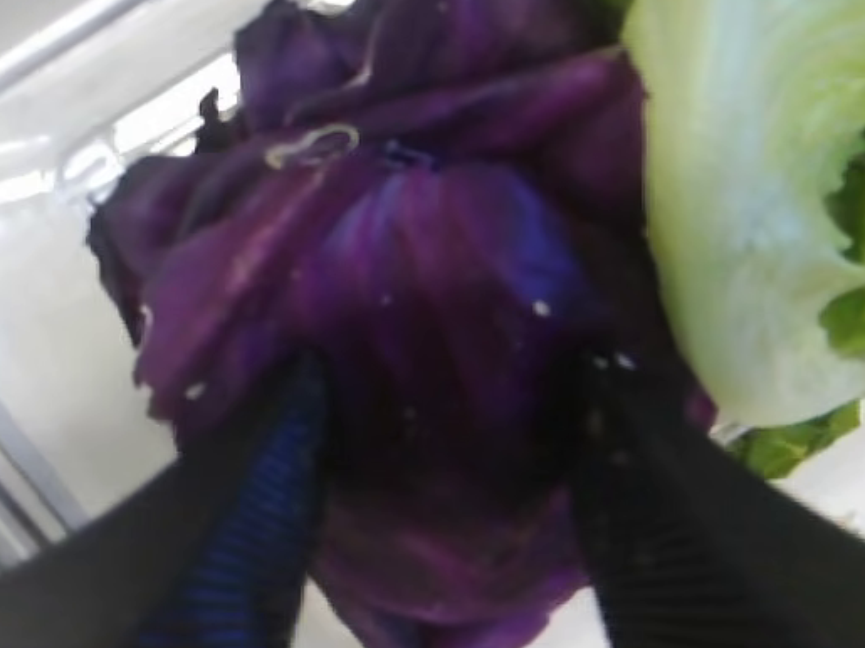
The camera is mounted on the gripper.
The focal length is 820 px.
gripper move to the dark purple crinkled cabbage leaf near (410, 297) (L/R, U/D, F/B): Left 0.2 inches, up 1.0 inches, back 0.4 inches.
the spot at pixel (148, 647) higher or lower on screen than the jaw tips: Lower.
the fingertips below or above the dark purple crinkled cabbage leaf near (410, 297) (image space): Below.
